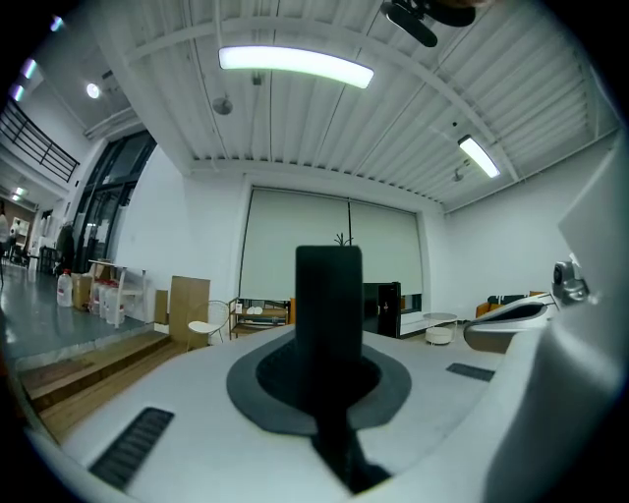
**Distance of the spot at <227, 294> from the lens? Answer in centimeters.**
~186.3 cm.

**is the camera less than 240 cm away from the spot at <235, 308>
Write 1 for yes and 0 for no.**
1

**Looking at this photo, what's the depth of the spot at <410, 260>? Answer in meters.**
~2.864 m.

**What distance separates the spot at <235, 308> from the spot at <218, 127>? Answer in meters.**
~2.427 m.

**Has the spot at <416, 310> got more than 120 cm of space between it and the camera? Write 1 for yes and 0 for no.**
1

